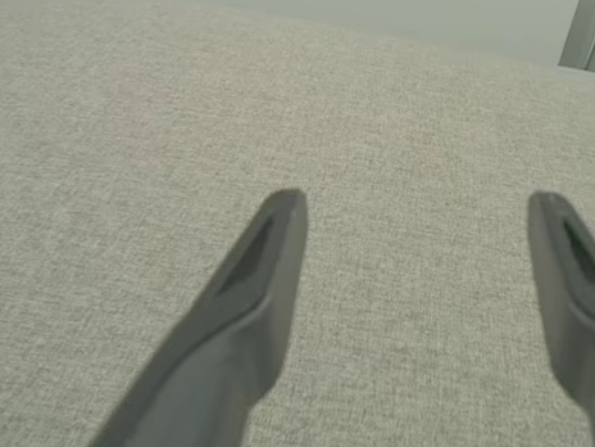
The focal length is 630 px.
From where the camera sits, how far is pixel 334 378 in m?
0.212

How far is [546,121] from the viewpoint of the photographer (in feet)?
1.132

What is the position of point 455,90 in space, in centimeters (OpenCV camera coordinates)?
(9.8, -8.3, 37.1)

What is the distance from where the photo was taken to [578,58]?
2.314ft

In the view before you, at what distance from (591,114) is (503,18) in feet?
1.263

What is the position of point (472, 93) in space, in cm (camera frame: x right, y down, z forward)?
(10.9, -8.1, 37.0)

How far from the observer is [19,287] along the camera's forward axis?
23.8 cm

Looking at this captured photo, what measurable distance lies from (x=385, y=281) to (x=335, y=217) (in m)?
0.041

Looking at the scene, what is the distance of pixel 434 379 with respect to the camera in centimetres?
21.2

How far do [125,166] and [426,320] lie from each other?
0.151m

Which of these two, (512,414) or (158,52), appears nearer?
(512,414)

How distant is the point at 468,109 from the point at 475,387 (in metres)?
0.190

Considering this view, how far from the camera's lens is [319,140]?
313 mm

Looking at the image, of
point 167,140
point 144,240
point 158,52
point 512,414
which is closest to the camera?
point 512,414

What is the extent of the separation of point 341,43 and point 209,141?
0.526ft

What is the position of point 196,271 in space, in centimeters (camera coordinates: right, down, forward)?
(-3.6, 1.7, 24.4)

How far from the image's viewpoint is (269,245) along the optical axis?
0.092 meters

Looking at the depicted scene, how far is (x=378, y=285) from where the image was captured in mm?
241

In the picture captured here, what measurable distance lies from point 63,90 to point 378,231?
0.620 ft

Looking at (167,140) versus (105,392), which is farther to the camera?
(167,140)

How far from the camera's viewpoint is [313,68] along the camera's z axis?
0.379 metres

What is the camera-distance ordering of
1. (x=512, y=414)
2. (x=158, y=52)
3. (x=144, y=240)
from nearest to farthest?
(x=512, y=414) → (x=144, y=240) → (x=158, y=52)
